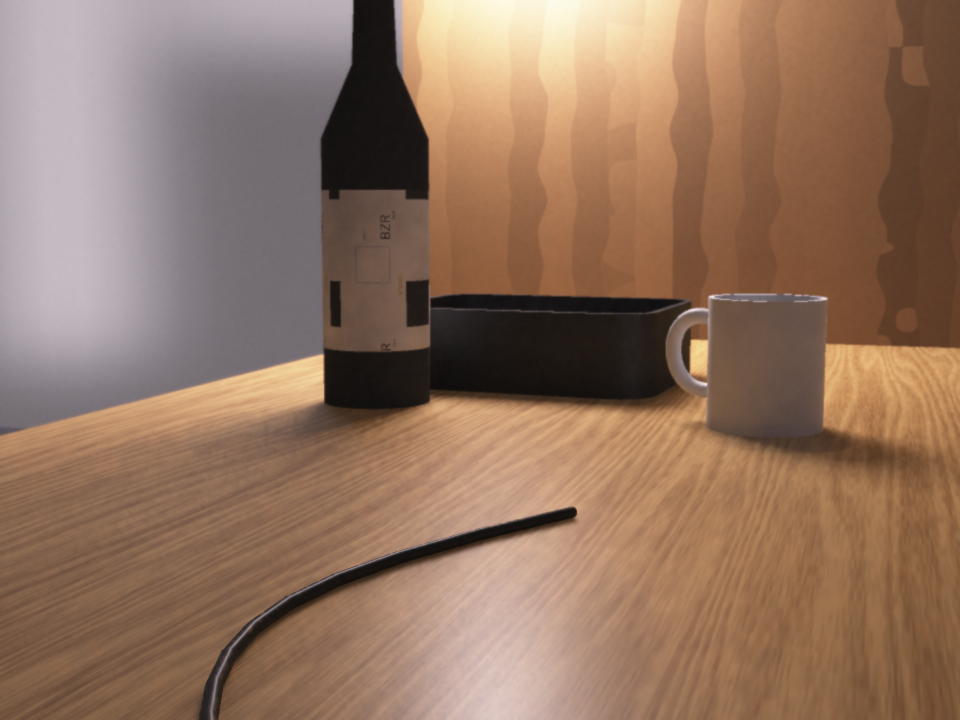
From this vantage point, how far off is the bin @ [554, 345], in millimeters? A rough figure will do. The depth is 929 mm.
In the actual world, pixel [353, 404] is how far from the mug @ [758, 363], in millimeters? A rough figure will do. Roughly 281 mm in a straight line.
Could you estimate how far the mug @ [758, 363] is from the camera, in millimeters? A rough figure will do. I'd say 761 mm.
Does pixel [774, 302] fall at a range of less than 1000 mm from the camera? Yes
